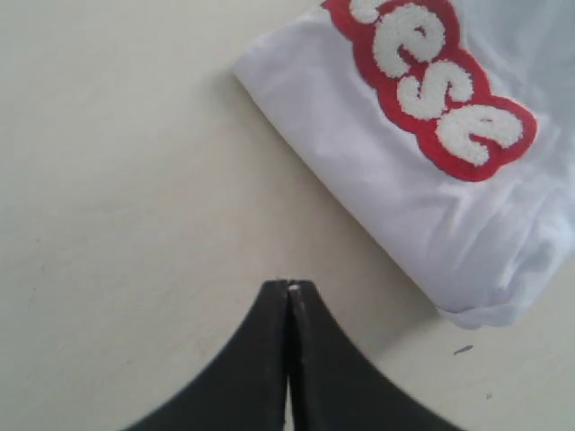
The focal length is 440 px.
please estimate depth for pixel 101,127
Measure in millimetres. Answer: 283
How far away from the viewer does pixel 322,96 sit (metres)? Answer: 0.275
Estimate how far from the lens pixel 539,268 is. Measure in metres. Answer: 0.252
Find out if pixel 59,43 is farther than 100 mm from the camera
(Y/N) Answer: Y
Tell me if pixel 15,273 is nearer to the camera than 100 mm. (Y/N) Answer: N
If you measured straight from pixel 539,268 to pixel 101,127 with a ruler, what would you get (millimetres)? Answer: 275
